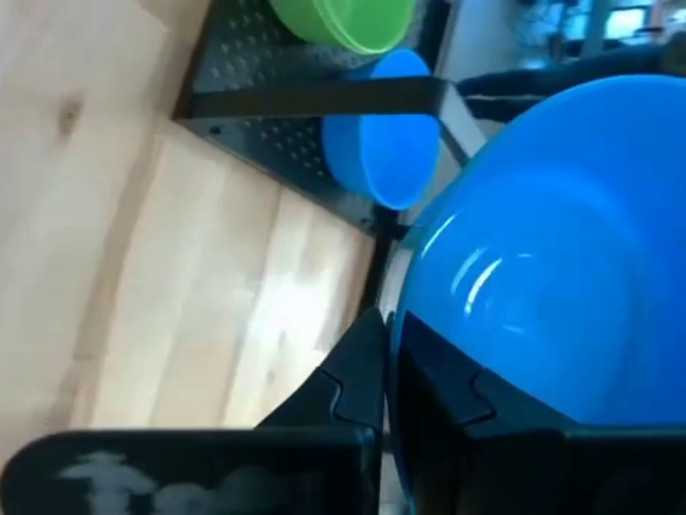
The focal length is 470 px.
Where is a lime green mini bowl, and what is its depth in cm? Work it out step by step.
Location: (360, 26)
Opposite edges: (286, 27), (408, 27)
Span in the image = 408 - 286 = 122 px
Actual span ≈ 8.4 cm
Distance from the camera = focal length · actual span / span in the image = 470 · 8.4 / 122 = 32.4 cm
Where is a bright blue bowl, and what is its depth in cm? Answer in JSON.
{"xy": [379, 145], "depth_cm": 40.2}
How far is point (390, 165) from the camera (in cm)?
39.9
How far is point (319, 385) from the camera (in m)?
0.069
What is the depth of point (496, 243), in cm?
13.5
